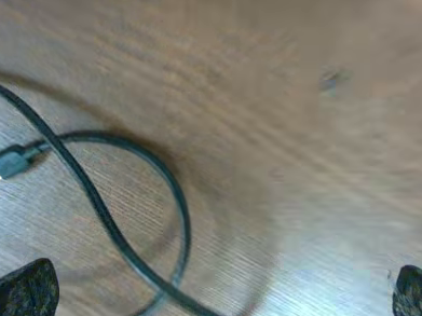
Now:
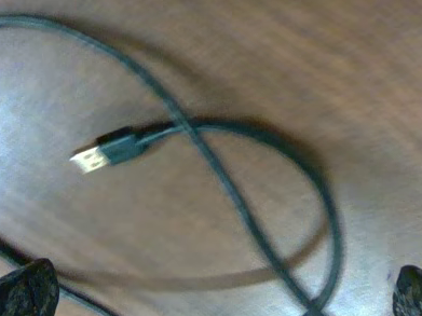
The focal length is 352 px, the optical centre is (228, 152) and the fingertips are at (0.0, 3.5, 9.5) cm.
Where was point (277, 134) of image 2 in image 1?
[134, 138]
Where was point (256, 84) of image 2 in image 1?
[111, 100]
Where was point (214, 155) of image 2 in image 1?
[77, 163]
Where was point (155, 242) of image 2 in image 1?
[52, 241]
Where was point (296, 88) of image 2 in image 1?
[142, 101]
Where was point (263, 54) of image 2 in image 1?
[113, 77]
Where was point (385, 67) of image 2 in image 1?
[205, 76]
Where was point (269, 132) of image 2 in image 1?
[127, 137]
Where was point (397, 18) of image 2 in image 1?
[207, 39]
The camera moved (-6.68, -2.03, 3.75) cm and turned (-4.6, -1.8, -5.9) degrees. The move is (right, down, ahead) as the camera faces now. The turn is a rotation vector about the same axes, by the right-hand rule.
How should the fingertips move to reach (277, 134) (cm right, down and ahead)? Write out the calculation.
Match in image 1: (134, 138)
Lens distortion: small
Without the rotation = (134, 138) rotated by (4.6, 1.8, 5.9) degrees = (148, 101)
Disparity in x = 148 - 277 = -129 px
Pixels from centre = 148 - 228 = -80 px
Depth = (focal length · move right - pixels from centre · move ahead) / disparity = (352 · (-6.68) - (-80) · 3.75) / (-129) = (-2351.36 - (-300)) / (-129) = -2051.36 / (-129) = 15.9 cm
Right of the camera = (x - centre x) · depth / focal length = (277 - 228) · 15.9 / 352 = 2.2 cm
Down from the camera = (y - centre y) · depth / focal length = (134 - 152) · 15.9 / 352 = -0.8 cm
From the fingertips = (right, down, depth) - fingertips = (2.2, -0.8, 15.9) - (0.0, 3.5, 9.5) = (2.2, -4.3, 6.4) cm
Between the fingers? no
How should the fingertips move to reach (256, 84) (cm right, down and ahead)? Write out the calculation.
Match in image 1: (111, 100)
Lens distortion: small
Without the rotation = (111, 100) rotated by (4.6, 1.8, 5.9) degrees = (129, 60)
Disparity in x = 129 - 256 = -127 px
Pixels from centre = 129 - 228 = -99 px
Depth = (focal length · move right - pixels from centre · move ahead) / disparity = (352 · (-6.68) - (-99) · 3.75) / (-127) = (-2351.36 - (-371.25)) / (-127) = -1980.11 / (-127) = 15.6 cm
Right of the camera = (x - centre x) · depth / focal length = (256 - 228) · 15.6 / 352 = 1.2 cm
Down from the camera = (y - centre y) · depth / focal length = (84 - 152) · 15.6 / 352 = -3.0 cm
From the fingertips = (right, down, depth) - fingertips = (1.2, -3.0, 15.6) - (0.0, 3.5, 9.5) = (1.2, -6.5, 6.1) cm
Between the fingers? no
